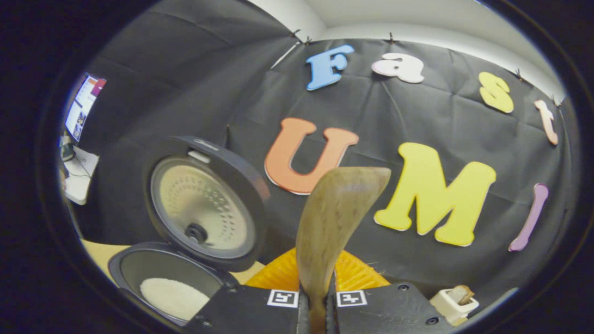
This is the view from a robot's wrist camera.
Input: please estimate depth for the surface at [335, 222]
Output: 69 mm
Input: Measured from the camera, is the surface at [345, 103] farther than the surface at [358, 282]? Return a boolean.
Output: true
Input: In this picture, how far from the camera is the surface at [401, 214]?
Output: 427 mm
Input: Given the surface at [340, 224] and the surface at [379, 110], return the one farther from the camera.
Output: the surface at [379, 110]
